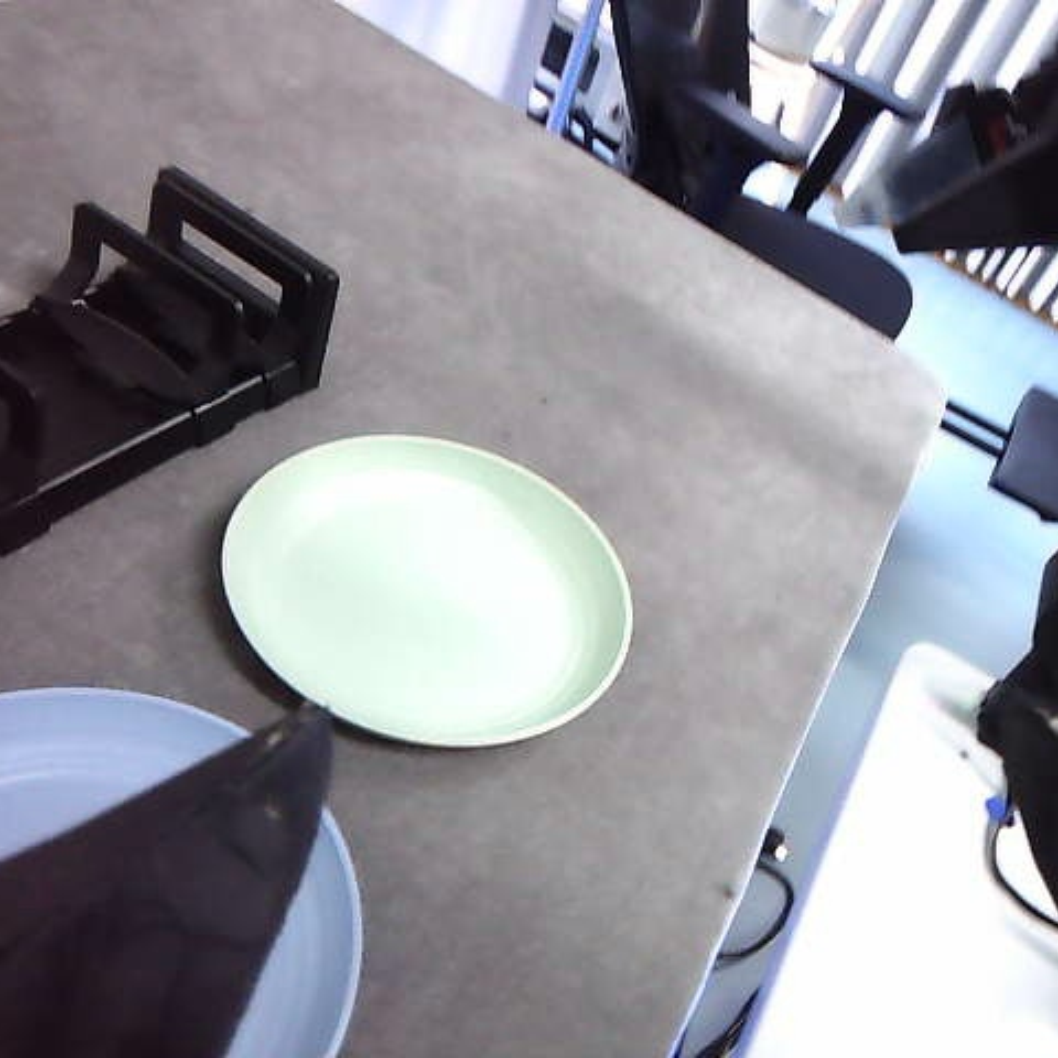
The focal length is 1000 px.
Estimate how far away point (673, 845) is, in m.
0.469
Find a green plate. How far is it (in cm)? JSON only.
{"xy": [426, 587], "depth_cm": 51.6}
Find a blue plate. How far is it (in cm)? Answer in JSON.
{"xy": [80, 772], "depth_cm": 38.1}
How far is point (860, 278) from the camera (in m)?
1.792
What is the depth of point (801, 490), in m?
0.712
